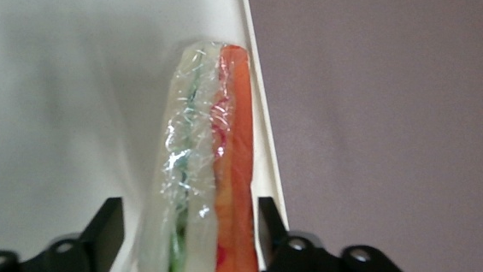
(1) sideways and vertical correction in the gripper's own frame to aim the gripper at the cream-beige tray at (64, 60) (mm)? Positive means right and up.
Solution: -88, 68
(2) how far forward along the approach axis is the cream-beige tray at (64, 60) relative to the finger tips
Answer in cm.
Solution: 6.8
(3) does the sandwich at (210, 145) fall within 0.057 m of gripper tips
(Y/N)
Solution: Y.
